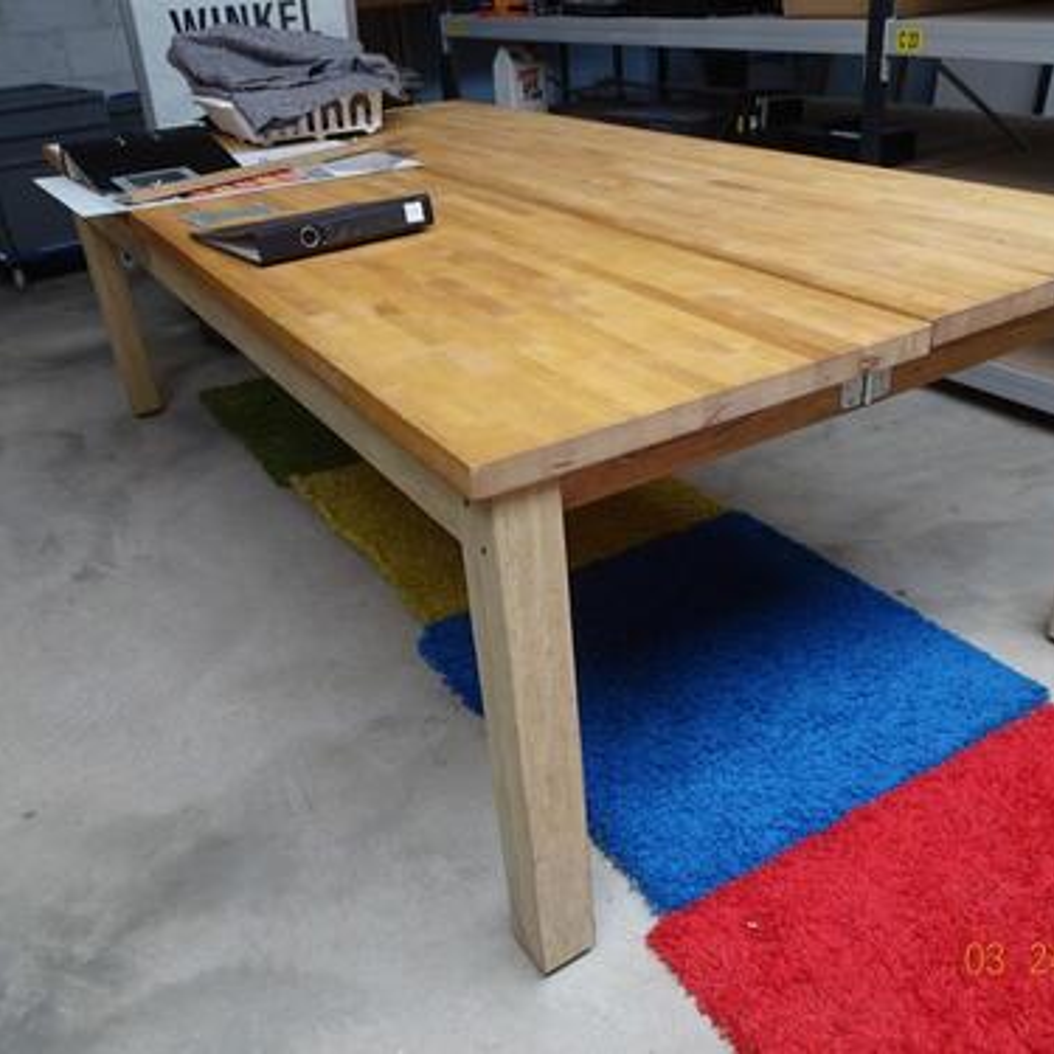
### How far does the camera sit from the blue shag rug at (746, 701)? Answer in metres.
2.10 metres

### Say which is nearer to the lens: the black binder at (321, 229) or the black plastic crate at (12, 113).
the black binder

### Which one's nearer, the spot at (698, 841) or the spot at (737, 378)?
the spot at (737, 378)

### Report the depth value at the spot at (898, 684). Answer in metres.
2.12 metres

### Say the depth of the spot at (254, 718). Answer in metres.
2.17 metres

### So how far is the black binder at (321, 229) from the blue shag rug at (746, 701)? Answer in metres.
0.89 metres

